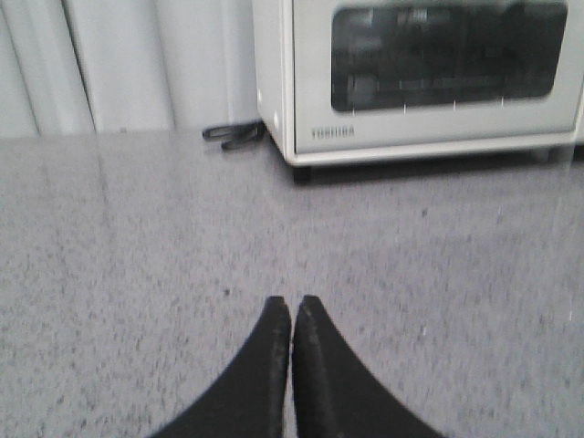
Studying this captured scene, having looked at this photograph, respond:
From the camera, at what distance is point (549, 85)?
17.00 inches

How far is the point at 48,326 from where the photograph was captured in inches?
10.03

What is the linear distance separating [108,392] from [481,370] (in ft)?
0.579

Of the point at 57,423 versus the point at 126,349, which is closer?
the point at 57,423

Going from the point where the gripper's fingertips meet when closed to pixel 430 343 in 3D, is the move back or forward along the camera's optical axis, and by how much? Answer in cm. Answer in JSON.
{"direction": "forward", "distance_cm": 12.0}

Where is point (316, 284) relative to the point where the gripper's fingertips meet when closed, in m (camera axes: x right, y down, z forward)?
(0.015, 0.020, 0.171)

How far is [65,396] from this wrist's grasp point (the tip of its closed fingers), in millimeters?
150

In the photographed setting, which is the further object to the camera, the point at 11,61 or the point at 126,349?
the point at 11,61

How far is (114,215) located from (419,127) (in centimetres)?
28.6

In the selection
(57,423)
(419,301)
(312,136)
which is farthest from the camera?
(312,136)

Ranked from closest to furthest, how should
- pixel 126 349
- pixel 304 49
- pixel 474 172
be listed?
pixel 126 349 < pixel 304 49 < pixel 474 172

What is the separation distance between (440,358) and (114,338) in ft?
0.560

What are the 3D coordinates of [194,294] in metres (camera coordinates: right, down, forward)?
(-0.061, 0.058, 0.280)

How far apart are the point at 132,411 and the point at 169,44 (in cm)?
53.3

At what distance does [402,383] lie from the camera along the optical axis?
0.212 m

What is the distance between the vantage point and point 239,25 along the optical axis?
24.42 inches

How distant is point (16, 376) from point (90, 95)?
0.480 metres

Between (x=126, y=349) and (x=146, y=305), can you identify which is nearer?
(x=126, y=349)

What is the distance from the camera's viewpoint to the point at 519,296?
27.3 centimetres

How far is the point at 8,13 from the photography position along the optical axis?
22.12 inches

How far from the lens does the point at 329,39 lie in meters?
0.378

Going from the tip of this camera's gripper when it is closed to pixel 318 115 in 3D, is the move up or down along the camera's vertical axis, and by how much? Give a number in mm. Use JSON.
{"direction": "up", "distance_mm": 110}

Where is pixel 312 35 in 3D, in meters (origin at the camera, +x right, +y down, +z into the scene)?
(0.016, -0.137, 0.374)

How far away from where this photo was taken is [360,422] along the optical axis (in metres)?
0.063

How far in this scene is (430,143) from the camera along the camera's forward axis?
425 millimetres

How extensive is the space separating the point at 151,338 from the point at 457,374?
15.8 centimetres

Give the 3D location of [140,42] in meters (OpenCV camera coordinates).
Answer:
(-0.203, -0.213, 0.608)
